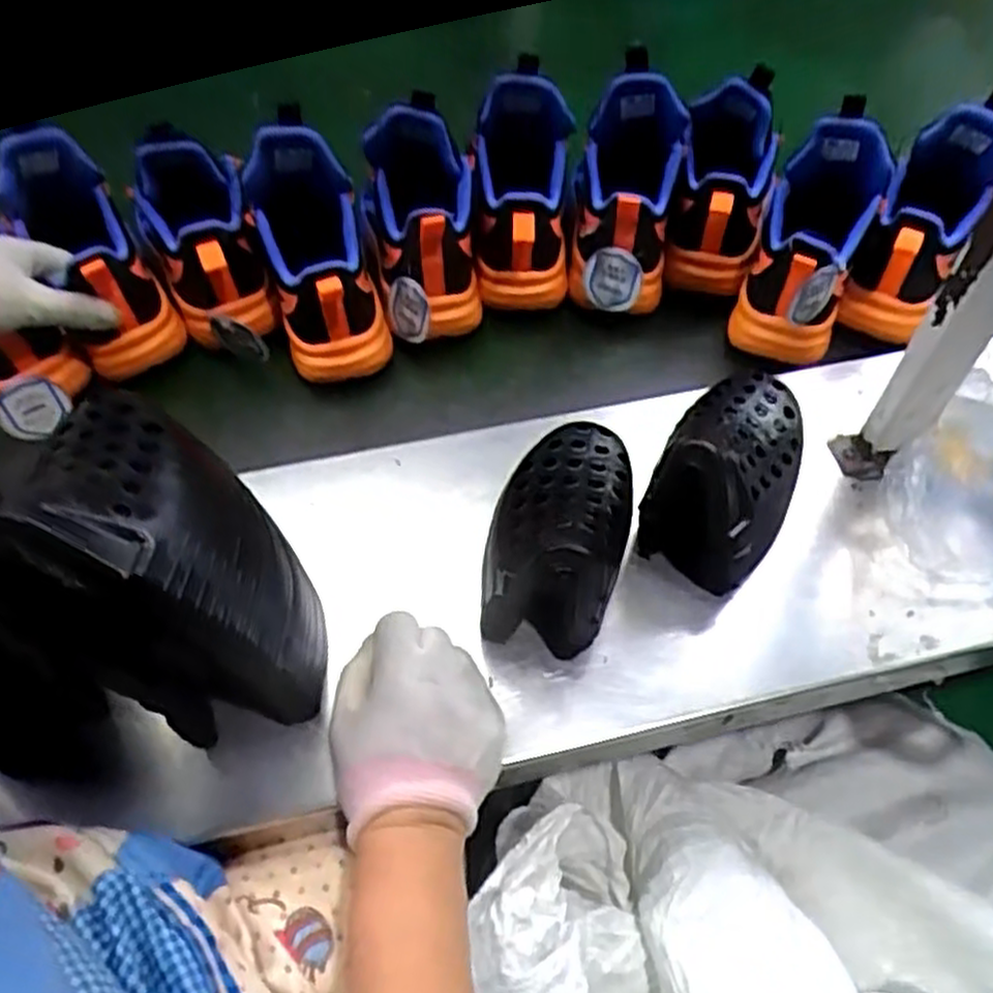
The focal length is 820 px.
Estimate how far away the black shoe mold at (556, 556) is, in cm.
48.4
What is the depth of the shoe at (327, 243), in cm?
59.1
